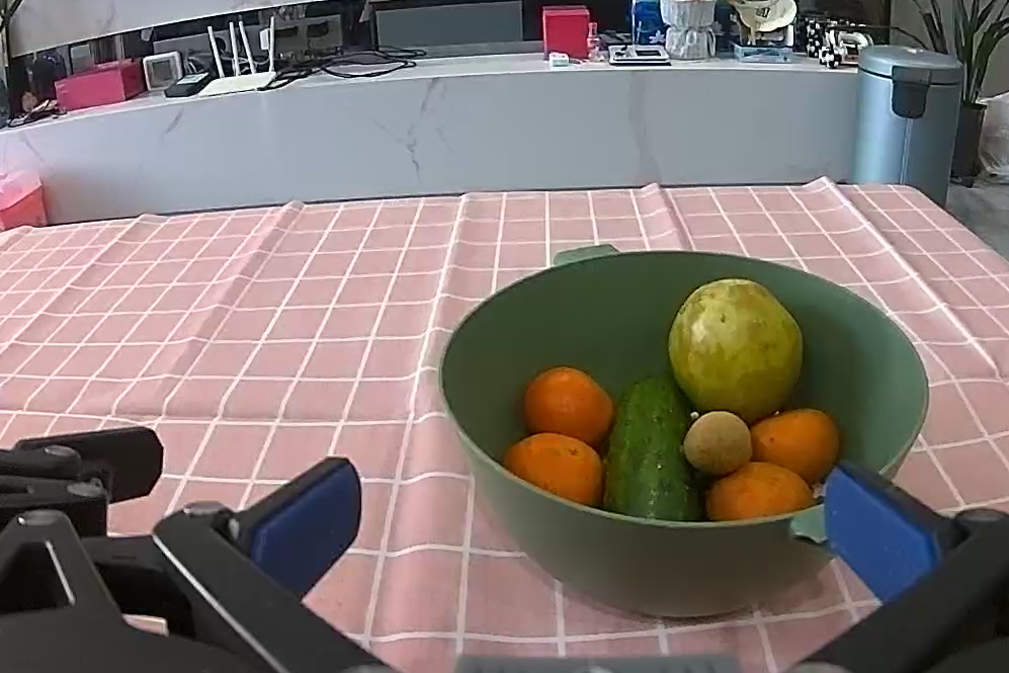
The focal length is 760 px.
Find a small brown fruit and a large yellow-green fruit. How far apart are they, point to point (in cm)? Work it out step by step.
Small brown fruit: pixel (717, 442), depth ≈ 29.9 cm
Large yellow-green fruit: pixel (735, 349), depth ≈ 32.4 cm
Difference in the image plane ≈ 3.7 cm
Depth difference = 32.4 - 29.9 = 2.5 cm
Distance = sqrt(difference in the image plane^2 + depth difference^2) = sqrt(3.7^2 + 2.5^2) = 4.5 cm
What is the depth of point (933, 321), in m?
0.471
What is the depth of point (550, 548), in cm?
24.3
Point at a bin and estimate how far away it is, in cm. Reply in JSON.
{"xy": [909, 121], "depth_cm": 148.7}
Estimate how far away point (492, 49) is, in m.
1.991
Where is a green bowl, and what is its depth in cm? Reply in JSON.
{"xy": [897, 385], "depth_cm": 29.8}
